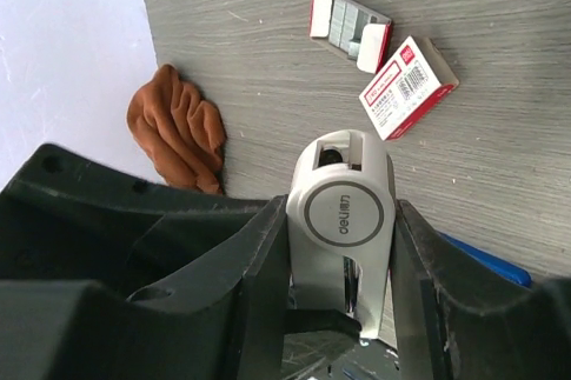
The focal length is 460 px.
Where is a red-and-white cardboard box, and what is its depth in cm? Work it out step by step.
Pixel: (413, 81)
Edge pixels: (384, 64), (426, 112)
Span in pixels = √((426 - 384)² + (112 - 64)²) = 64 px
Physical span ≈ 4.2 cm
Distance from the camera = focal length × physical span / span in pixels = 460 × 4.2 / 64 = 30.2 cm
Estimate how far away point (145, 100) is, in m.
0.55
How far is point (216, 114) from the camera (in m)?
0.54
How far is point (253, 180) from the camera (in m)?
0.53
